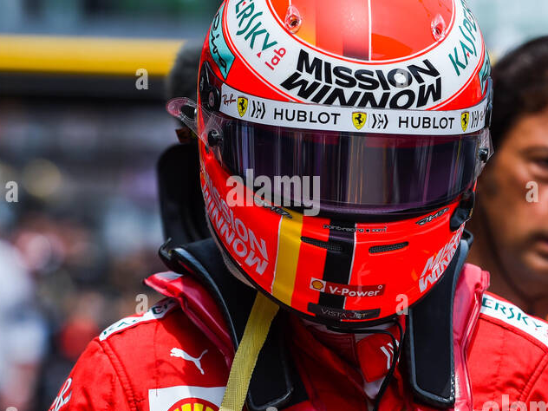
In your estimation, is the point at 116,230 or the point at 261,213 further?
the point at 116,230

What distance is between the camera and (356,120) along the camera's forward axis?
159 cm

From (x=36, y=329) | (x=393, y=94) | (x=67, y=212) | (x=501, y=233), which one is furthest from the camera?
(x=67, y=212)

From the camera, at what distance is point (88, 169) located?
3272 centimetres

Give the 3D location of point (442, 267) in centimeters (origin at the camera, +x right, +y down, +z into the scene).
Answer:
(26, 9, 171)

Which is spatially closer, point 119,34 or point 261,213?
point 261,213

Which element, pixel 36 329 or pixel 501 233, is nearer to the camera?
pixel 501 233

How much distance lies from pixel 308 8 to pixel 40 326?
5959 millimetres

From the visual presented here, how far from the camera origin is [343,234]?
1635 millimetres

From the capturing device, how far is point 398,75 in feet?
5.24

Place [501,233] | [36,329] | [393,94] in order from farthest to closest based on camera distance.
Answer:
[36,329] → [501,233] → [393,94]

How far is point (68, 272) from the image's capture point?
41.4 feet

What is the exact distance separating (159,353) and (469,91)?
1.97 ft

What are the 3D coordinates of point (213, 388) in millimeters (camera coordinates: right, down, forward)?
(-88, 267, 1643)

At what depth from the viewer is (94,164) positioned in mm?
32724

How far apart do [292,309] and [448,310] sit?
24 cm

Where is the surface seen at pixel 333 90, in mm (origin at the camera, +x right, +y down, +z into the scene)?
(84, -162, 1593)

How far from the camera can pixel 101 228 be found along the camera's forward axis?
26.8 meters

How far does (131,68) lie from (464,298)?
5.72 metres

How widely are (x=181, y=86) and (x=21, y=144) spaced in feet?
85.1

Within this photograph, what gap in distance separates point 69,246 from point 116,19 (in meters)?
7.00

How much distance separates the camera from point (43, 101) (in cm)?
721

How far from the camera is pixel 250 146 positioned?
1678 millimetres
